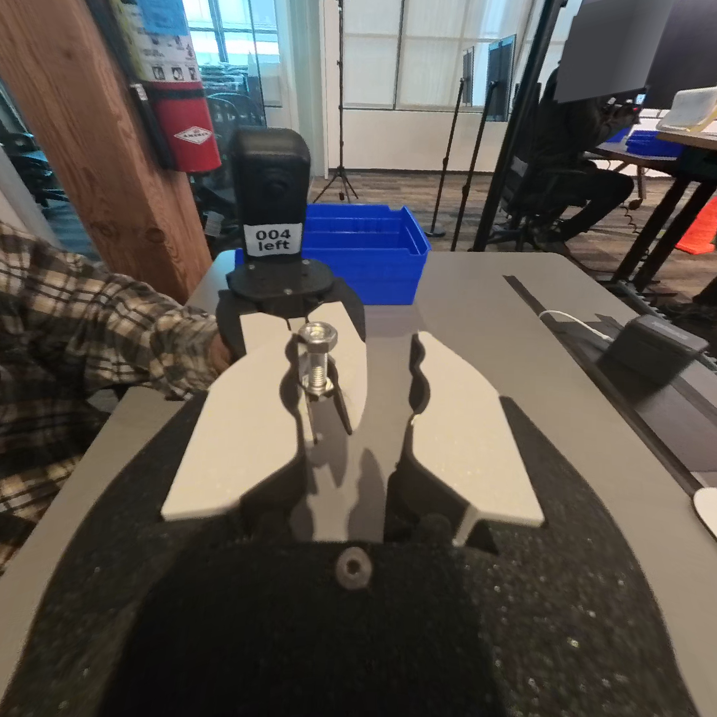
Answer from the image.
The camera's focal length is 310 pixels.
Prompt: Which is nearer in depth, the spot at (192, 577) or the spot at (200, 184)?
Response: The spot at (192, 577).

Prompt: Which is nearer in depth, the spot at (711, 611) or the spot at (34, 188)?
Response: The spot at (711, 611).

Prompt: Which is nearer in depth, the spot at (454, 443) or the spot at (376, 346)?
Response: The spot at (454, 443).

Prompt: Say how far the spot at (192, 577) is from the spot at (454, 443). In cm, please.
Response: 5.9 centimeters.

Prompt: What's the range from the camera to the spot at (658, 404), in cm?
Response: 37.6 centimeters.

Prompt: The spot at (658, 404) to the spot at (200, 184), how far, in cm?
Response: 255.6 centimeters.

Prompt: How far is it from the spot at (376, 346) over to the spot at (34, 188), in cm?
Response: 386.1 centimeters.

